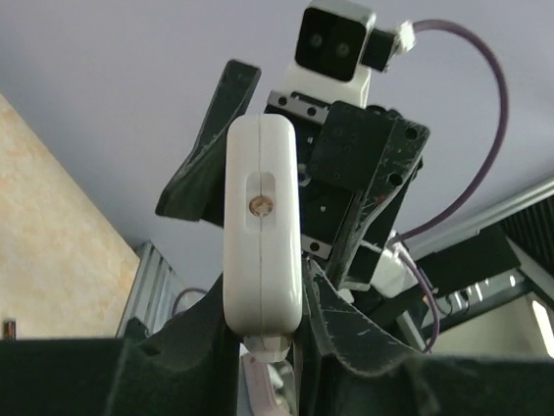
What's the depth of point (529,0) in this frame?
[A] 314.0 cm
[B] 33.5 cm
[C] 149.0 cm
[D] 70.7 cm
D
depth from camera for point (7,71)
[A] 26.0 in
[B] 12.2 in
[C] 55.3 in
A
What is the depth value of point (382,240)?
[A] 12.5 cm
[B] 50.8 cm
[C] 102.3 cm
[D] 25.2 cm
D
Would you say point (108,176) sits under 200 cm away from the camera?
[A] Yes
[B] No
A
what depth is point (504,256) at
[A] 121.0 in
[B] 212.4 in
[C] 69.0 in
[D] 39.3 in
D
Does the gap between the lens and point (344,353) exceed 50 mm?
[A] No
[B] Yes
B
